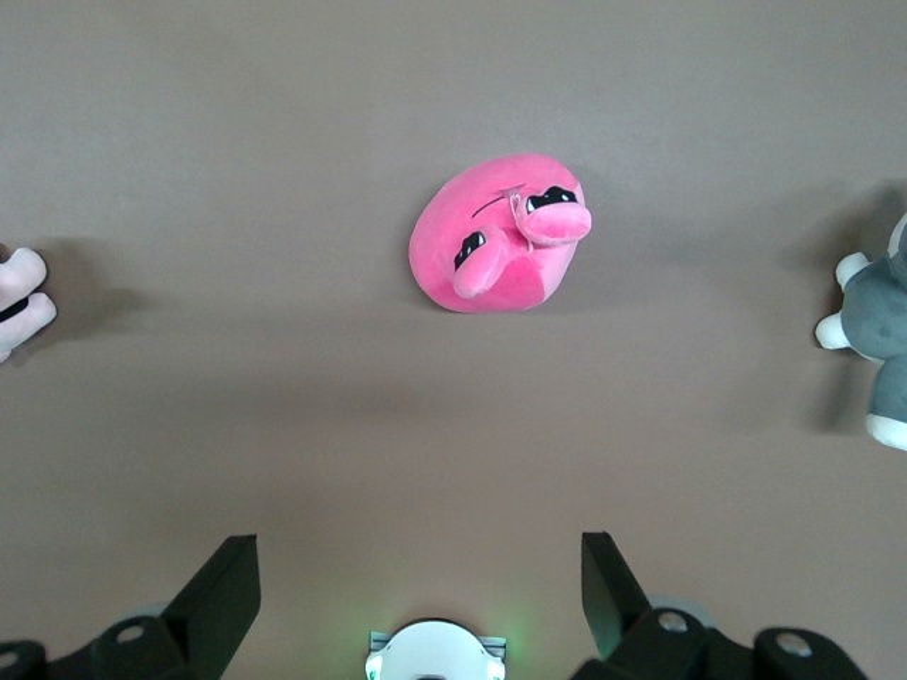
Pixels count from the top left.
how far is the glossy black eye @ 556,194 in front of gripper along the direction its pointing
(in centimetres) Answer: 29.5 centimetres more.
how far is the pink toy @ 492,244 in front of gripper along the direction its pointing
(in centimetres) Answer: 27.8 centimetres more.
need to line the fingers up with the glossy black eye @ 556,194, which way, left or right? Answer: Hmm, right.
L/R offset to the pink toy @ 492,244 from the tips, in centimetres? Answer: Should be 4.1 centimetres to the right.
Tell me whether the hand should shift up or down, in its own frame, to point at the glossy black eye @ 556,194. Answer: Shift up.
